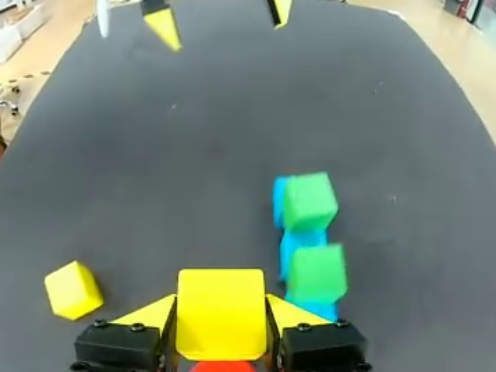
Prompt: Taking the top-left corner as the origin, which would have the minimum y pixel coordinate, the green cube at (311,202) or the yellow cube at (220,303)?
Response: the green cube

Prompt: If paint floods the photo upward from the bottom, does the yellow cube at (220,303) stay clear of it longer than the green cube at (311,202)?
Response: no

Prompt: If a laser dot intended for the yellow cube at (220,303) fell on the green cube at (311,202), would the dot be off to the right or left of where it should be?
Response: right

